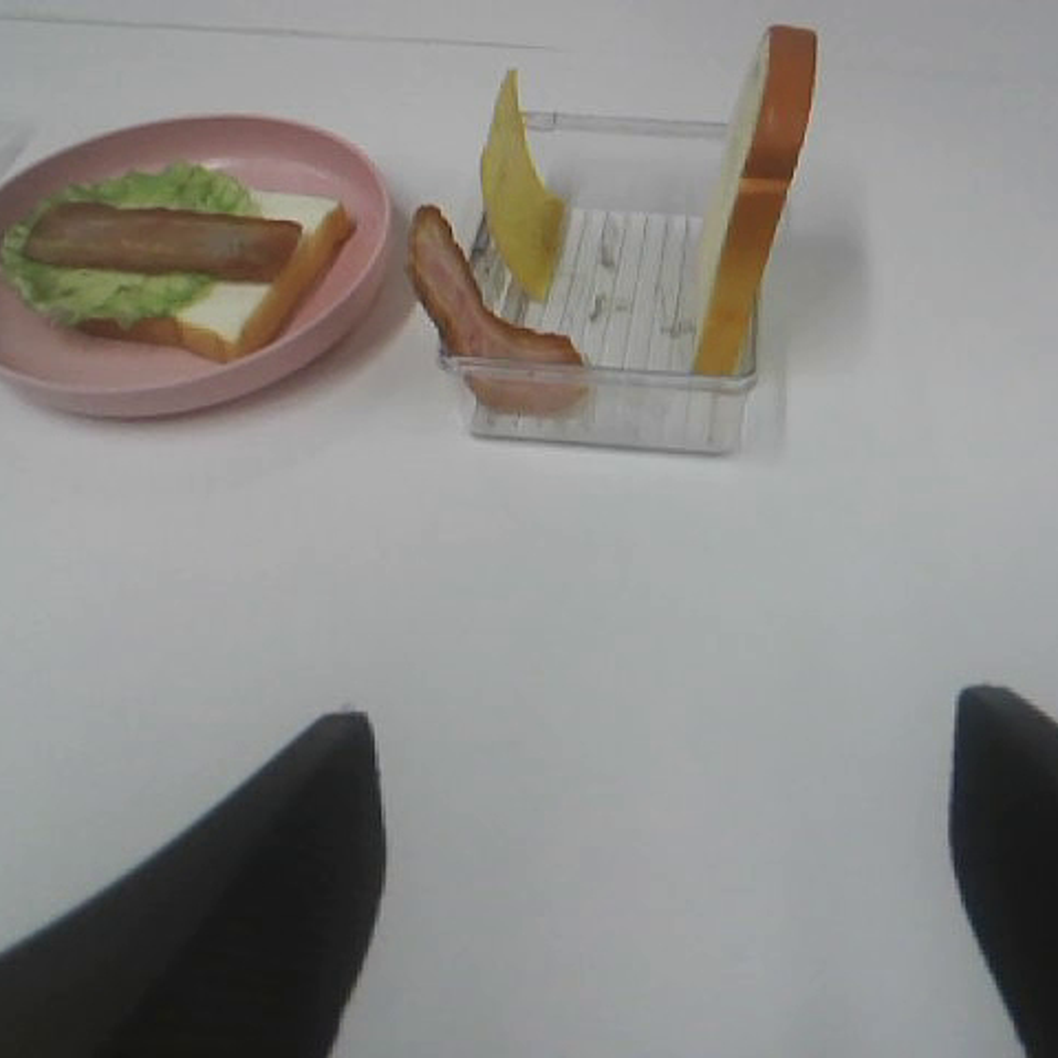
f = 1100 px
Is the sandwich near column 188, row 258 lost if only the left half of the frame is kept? No
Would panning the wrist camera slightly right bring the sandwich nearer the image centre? No
